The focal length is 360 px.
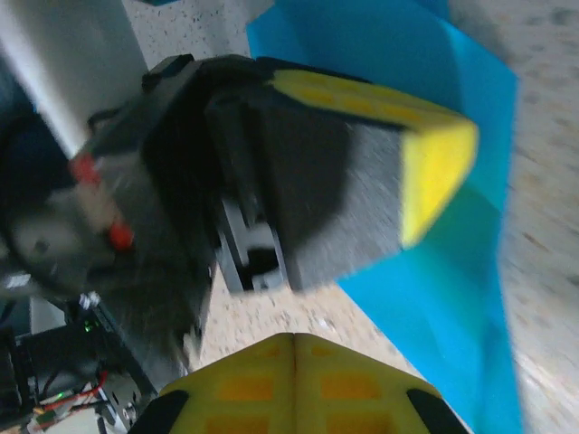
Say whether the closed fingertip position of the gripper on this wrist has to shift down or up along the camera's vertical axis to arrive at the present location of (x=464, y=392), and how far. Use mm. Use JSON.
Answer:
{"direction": "down", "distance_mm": 27}

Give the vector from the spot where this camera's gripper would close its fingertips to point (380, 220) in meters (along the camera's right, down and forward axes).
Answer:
(0.022, -0.035, 0.001)

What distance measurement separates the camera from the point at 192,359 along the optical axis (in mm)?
91

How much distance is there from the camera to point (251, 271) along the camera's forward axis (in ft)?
0.364

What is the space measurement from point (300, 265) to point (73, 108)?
2.84 inches

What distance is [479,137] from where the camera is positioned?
0.114 m

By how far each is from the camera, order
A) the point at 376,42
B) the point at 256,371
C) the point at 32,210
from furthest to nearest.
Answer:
the point at 376,42
the point at 32,210
the point at 256,371

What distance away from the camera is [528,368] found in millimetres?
112

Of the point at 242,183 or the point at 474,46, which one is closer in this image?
the point at 242,183

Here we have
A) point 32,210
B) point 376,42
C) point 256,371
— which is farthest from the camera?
point 376,42

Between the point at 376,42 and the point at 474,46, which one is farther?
the point at 376,42

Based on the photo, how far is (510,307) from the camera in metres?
0.114

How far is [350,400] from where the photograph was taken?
0.061 meters

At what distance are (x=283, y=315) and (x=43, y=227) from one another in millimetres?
120

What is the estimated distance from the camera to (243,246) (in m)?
0.105

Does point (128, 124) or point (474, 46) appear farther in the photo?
point (474, 46)

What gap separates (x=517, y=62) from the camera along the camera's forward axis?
10.5cm

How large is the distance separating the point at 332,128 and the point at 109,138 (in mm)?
46

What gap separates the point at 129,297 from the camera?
7.7 cm

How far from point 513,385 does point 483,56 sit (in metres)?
0.107

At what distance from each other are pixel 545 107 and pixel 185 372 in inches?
4.89

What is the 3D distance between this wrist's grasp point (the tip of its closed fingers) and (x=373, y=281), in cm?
6.4

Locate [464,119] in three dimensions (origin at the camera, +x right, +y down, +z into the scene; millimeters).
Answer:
(50, -29, 102)

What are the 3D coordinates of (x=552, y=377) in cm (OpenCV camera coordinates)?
(8.1, 4.8, 10.8)

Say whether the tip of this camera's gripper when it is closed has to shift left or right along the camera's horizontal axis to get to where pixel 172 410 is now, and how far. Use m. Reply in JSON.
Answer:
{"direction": "left", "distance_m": 0.021}

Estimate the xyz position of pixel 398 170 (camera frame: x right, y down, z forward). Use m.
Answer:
(0.026, -0.012, 0.086)

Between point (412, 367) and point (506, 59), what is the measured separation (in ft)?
0.373
